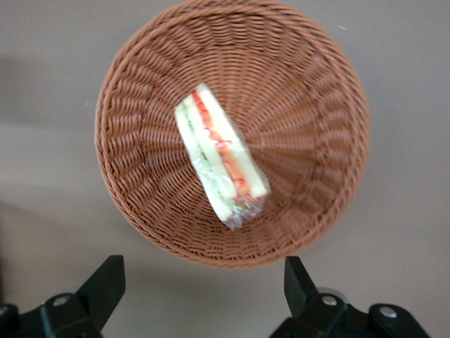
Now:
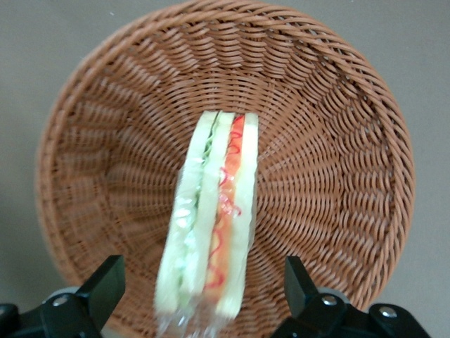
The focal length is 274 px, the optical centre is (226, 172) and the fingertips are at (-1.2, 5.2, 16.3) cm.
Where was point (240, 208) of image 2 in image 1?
[228, 139]
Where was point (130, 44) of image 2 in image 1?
[111, 91]
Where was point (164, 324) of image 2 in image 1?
[232, 224]
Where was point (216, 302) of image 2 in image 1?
[248, 193]
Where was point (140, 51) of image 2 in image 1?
[120, 91]
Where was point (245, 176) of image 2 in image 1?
[219, 121]
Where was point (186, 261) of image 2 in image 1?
[218, 186]
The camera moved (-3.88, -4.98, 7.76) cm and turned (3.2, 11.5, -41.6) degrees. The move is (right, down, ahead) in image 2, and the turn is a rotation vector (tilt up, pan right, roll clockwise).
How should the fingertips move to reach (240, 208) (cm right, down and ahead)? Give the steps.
In image 1: (228, 139)
Lens distortion: small
With the camera's turn undone = (228, 139) rotated by (-3.2, -11.5, 41.6) degrees = (194, 143)
Disparity in y = 143 - 208 = -65 px
Pixels from centre = 143 - 172 = -29 px
Depth = (focal length * move down - pixels from centre * move ahead) / disparity = (274 * (-4.98) - (-29) * 7.76) / (-65) = (-1364.52 - (-225.04)) / (-65) = -1139.48 / (-65) = 17.5 cm
Right of the camera = (x - centre x) * depth / focal length = (240 - 226) * 17.5 / 274 = 0.9 cm
Down from the camera = (y - centre y) * depth / focal length = (208 - 172) * 17.5 / 274 = 2.3 cm
Offset = (right, down, depth) - fingertips = (0.9, 2.3, 17.5) - (-1.2, 5.2, 16.3) = (2.1, -2.9, 1.2) cm
Between the fingers? no
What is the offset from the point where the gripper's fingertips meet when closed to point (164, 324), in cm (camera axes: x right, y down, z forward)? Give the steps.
In image 1: (232, 224)
Lens distortion: small
With the camera's turn undone = (232, 224) rotated by (-3.2, -11.5, 41.6) degrees = (138, 211)
Disparity in y = 211 - 324 = -113 px
Pixels from centre = 211 - 172 = 39 px
Depth = (focal length * move down - pixels from centre * move ahead) / disparity = (274 * (-4.98) - 39 * 7.76) / (-113) = (-1364.52 - 302.64) / (-113) = -1667.16 / (-113) = 14.8 cm
Right of the camera = (x - centre x) * depth / focal length = (164 - 226) * 14.8 / 274 = -3.3 cm
Down from the camera = (y - centre y) * depth / focal length = (324 - 172) * 14.8 / 274 = 8.2 cm
Offset = (right, down, depth) - fingertips = (-3.3, 8.2, 14.8) - (-1.2, 5.2, 16.3) = (-2.1, 3.0, -1.5) cm
Between the fingers? no
